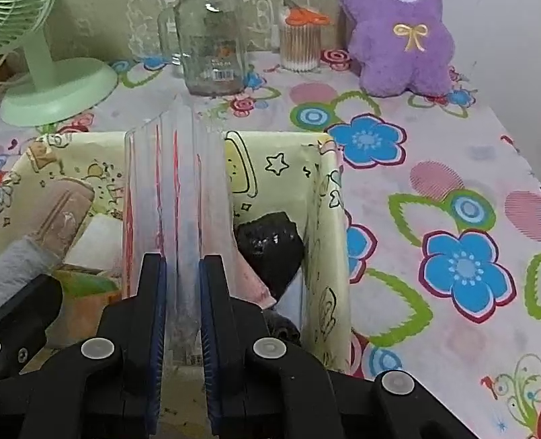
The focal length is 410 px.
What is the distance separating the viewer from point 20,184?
0.722 feet

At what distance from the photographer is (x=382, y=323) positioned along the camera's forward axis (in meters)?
0.259

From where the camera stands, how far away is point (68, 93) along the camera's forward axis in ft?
1.495

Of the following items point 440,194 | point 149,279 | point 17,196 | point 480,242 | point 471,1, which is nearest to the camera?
point 149,279

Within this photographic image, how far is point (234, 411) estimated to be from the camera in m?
0.072

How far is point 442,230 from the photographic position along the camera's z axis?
0.313 m

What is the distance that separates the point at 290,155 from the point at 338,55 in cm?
36.9

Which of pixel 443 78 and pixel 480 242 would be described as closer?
pixel 480 242

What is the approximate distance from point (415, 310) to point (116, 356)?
23.1cm

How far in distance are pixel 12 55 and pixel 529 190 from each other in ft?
2.443

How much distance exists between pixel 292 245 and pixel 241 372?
6.78 inches

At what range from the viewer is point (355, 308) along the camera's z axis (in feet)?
0.877

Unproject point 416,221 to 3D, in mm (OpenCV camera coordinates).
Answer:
(118, 5, 320)

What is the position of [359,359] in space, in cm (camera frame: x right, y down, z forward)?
(5.7, 8.6, 24.2)

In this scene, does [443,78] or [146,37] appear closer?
[443,78]

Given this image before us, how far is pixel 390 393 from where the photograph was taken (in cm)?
7.4

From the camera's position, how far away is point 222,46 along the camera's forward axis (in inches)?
16.81

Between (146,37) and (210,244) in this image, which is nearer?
(210,244)

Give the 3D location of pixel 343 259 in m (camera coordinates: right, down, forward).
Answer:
(0.031, 0.017, 0.173)

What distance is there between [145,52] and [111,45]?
55mm

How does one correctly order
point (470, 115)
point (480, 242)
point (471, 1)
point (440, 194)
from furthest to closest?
1. point (471, 1)
2. point (470, 115)
3. point (440, 194)
4. point (480, 242)

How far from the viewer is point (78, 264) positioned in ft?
0.803

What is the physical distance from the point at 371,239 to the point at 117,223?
187 mm
